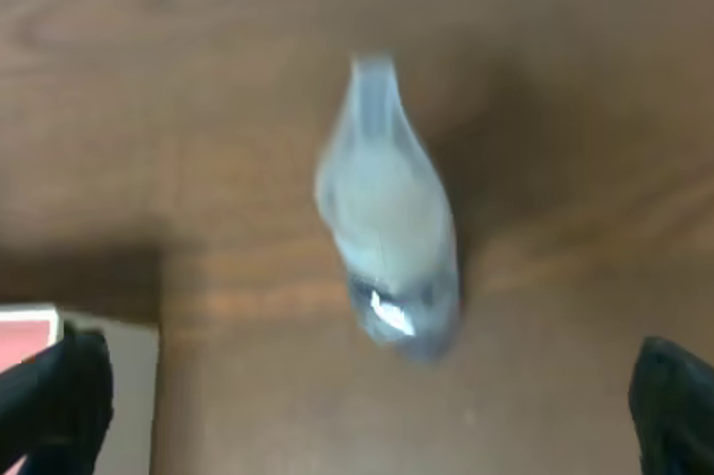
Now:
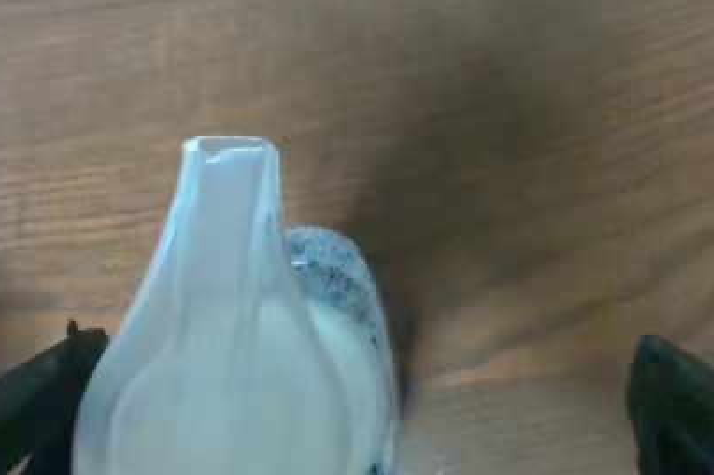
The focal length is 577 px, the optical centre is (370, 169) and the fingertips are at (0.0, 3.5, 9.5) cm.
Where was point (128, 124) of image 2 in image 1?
[258, 117]
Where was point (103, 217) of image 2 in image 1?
[244, 183]
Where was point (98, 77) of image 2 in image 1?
[231, 84]
